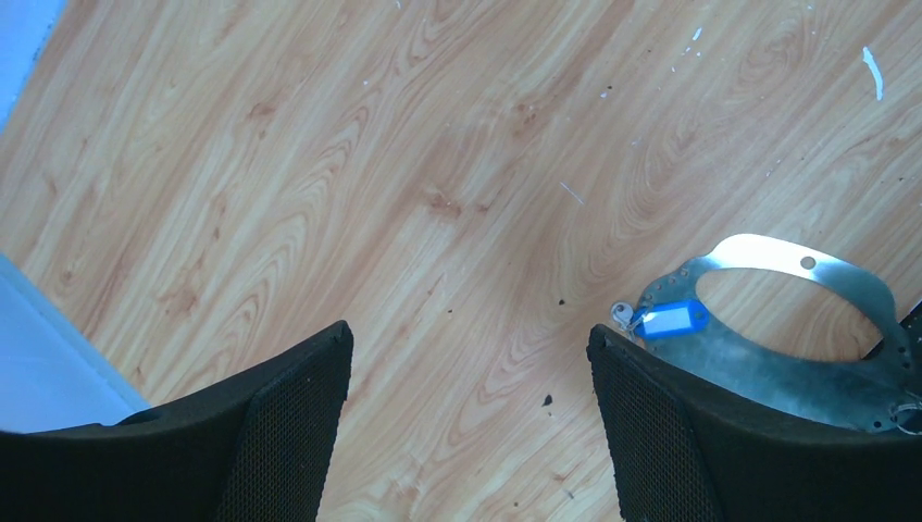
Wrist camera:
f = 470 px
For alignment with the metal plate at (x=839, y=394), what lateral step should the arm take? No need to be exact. right by 24 cm
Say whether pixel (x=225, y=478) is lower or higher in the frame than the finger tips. lower
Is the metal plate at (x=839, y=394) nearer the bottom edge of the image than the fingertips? yes
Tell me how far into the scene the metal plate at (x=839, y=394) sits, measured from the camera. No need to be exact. 30 cm
